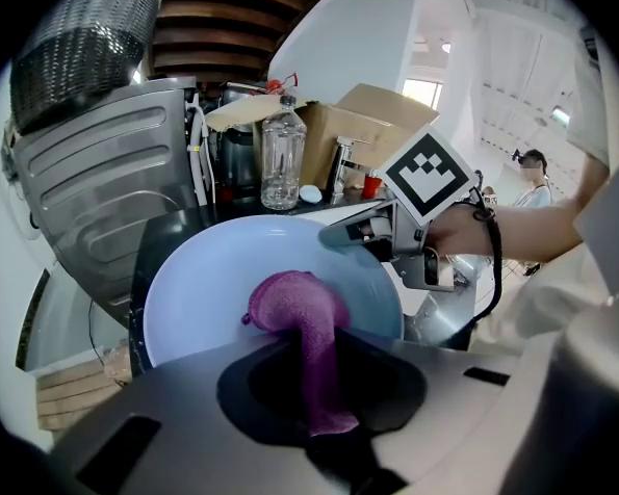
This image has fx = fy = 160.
Q: Depth of point x=247, y=229 from the viewer in cm? Number only.
A: 22.9
Q: Tell me the depth offset from point x=406, y=194 to point x=310, y=240. Report lengths in cm. Number only.
A: 12.4
Q: Check which of point x=220, y=262 and point x=378, y=209 is farther from the camera.
A: point x=220, y=262
Q: What is the distance between point x=378, y=209 and point x=247, y=229, measured point to point in cm? Number only.
A: 18.3
